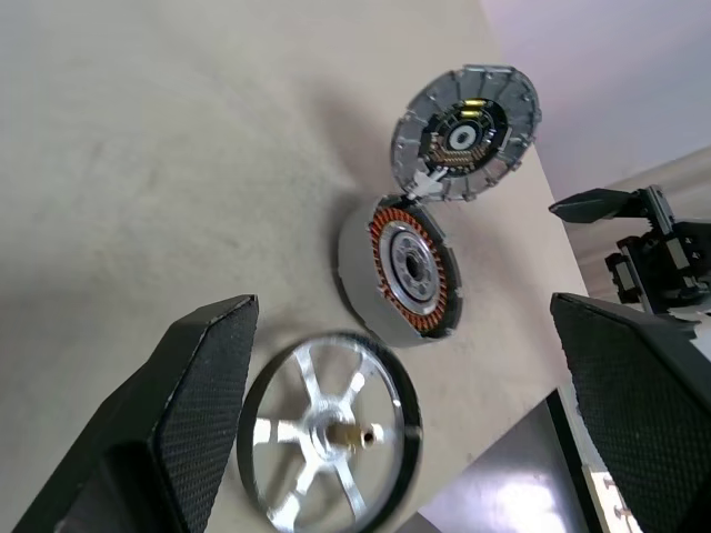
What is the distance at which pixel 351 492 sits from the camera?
0.205 meters

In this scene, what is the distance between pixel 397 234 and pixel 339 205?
0.137 feet

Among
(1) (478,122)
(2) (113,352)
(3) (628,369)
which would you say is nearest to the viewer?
(3) (628,369)

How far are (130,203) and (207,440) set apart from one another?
129 mm

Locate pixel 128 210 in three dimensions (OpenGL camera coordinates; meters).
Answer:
(-0.089, 0.023, -0.169)

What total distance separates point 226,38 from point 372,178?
0.129 m

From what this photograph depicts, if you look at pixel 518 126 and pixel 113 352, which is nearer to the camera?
pixel 113 352

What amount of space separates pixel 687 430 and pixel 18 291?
170 mm

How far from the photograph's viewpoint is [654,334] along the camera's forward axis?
0.238 ft

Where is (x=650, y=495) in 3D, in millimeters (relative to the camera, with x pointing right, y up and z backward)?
(48, -37, -70)

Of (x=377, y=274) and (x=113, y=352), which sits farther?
(x=377, y=274)

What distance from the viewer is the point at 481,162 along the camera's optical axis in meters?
0.274

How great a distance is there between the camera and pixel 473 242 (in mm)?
397

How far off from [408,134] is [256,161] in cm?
8.6

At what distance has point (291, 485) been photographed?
18.5cm

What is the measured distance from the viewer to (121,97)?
0.182m

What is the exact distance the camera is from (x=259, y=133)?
23.7 centimetres

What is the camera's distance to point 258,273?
208 mm

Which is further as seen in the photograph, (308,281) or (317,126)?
(317,126)

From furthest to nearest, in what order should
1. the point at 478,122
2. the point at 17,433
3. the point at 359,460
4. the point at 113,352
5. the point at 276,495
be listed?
the point at 478,122
the point at 359,460
the point at 276,495
the point at 113,352
the point at 17,433

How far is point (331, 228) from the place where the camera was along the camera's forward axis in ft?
0.857

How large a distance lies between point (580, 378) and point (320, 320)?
152 millimetres

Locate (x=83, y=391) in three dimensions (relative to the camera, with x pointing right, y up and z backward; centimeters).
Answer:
(-8.8, -4.0, -14.0)
